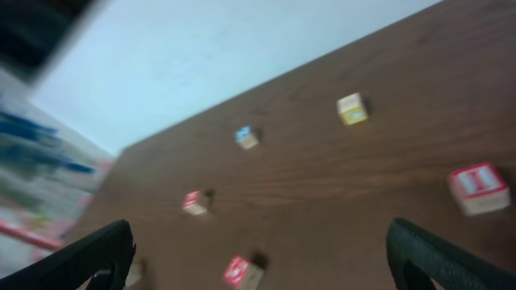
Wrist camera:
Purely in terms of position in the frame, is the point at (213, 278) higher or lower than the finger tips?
In the frame, the point at (213, 278) appears lower than the finger tips.
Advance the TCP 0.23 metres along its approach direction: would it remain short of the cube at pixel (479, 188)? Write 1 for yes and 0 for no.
0
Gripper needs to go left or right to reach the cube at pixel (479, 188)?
From what I can see, right.
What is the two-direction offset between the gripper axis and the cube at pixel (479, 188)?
It's 0.189 metres to the right and 0.054 metres down.
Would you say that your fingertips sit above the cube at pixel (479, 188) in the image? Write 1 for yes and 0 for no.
0.
